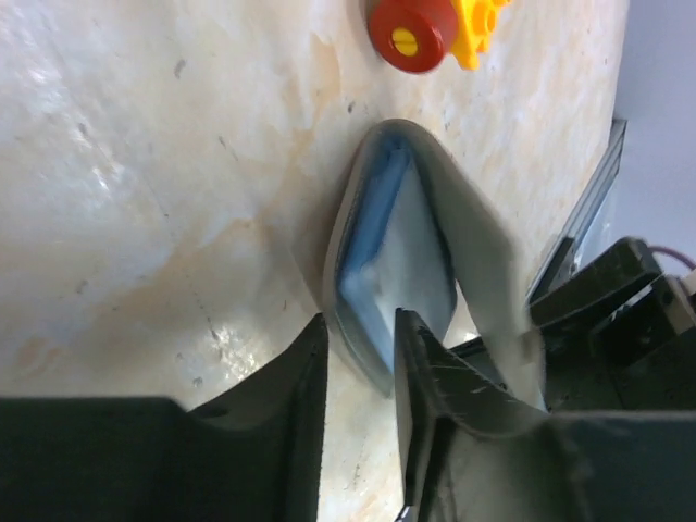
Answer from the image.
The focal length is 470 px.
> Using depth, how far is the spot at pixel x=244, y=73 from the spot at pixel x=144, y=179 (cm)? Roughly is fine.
approx. 4 centimeters
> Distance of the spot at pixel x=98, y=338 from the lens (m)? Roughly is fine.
approx. 0.11 meters
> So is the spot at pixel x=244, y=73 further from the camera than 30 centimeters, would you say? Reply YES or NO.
NO
